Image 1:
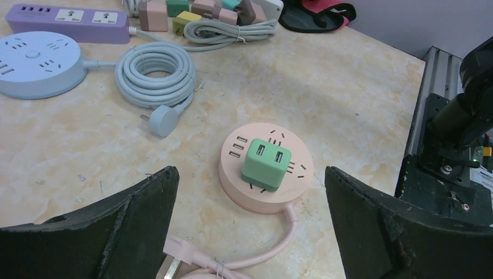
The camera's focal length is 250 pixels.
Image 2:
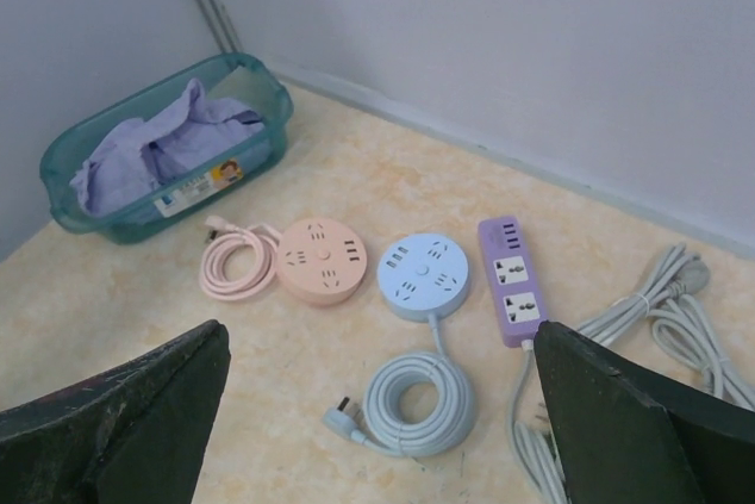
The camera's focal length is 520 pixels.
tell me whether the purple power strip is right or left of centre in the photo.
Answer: Right.
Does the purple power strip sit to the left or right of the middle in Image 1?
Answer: Left.
